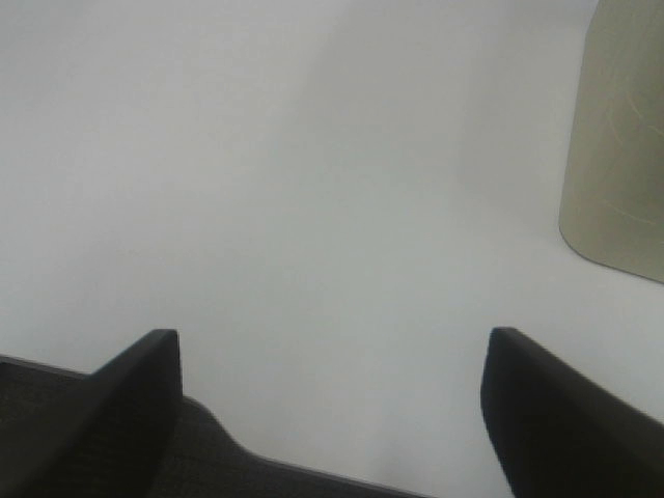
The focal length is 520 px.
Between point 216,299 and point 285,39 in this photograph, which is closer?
point 216,299

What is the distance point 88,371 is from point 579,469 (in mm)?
325

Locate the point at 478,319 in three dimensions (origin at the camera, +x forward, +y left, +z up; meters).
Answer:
(0.363, -0.102, -0.061)

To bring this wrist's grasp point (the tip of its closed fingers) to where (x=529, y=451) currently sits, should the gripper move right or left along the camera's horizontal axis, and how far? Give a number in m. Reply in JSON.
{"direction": "right", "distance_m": 0.037}

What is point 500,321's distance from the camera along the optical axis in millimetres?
363

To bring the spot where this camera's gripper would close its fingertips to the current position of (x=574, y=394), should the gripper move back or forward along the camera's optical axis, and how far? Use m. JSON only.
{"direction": "back", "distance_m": 0.033}

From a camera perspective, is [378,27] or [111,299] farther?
[378,27]

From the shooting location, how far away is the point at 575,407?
0.084 m

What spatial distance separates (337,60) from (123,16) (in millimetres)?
225

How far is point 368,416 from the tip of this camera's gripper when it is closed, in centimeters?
22.3

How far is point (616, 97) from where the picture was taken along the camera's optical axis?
31.8 cm

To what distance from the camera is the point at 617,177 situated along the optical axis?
0.320 meters

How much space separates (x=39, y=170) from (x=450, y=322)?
0.343m

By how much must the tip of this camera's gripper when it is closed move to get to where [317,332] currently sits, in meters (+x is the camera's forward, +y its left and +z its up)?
(0.234, 0.010, -0.038)

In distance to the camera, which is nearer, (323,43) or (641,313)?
(641,313)

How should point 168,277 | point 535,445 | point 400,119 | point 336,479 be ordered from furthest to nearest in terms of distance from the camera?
point 400,119, point 168,277, point 336,479, point 535,445

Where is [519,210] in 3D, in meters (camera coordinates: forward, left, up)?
(0.416, -0.149, 0.017)

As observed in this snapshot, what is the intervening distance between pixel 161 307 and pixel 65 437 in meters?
0.299

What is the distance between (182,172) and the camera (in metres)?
0.425

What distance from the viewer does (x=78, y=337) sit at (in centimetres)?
34.8

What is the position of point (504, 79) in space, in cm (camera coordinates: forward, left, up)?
(49.9, -16.5, 14.5)

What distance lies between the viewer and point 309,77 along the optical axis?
493 mm

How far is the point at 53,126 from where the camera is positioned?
449 mm

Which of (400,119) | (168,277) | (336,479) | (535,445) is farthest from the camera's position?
(400,119)

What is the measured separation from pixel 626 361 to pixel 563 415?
1.025 feet

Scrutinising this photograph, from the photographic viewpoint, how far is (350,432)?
320mm

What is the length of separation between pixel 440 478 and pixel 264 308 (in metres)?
0.154
